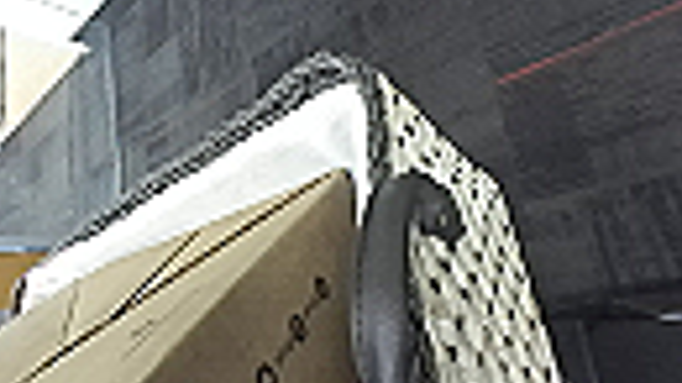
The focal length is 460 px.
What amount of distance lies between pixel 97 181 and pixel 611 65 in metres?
1.934

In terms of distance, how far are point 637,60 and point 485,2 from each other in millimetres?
297

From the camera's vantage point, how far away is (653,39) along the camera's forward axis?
28.99 inches

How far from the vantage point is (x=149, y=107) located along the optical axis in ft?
5.632

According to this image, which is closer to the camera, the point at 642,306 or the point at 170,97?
the point at 642,306

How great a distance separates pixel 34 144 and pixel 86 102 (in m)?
0.708

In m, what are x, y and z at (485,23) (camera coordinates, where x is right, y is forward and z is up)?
(0.278, 0.907, 0.324)

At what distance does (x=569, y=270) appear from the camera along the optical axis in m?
0.772

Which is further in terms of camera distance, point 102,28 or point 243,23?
point 102,28

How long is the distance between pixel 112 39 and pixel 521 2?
175.3 cm

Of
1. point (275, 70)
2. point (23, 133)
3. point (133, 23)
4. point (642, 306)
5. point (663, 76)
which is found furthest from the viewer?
point (23, 133)

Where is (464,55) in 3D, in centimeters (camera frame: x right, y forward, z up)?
(24.4, 92.8, 27.0)

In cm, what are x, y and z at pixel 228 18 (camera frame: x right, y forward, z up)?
(-35.4, 144.3, 54.2)

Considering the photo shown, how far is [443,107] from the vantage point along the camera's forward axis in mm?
946

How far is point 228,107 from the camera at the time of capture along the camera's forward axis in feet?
4.609

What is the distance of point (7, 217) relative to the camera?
108.66 inches

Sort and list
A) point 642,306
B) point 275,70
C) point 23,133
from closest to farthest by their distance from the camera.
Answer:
point 642,306 < point 275,70 < point 23,133

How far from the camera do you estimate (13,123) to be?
2803mm

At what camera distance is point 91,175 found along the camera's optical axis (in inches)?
78.89

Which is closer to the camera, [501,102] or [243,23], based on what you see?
[501,102]

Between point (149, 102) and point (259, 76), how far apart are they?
633 mm

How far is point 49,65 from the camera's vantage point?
2.392 metres

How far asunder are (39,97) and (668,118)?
9.523 ft
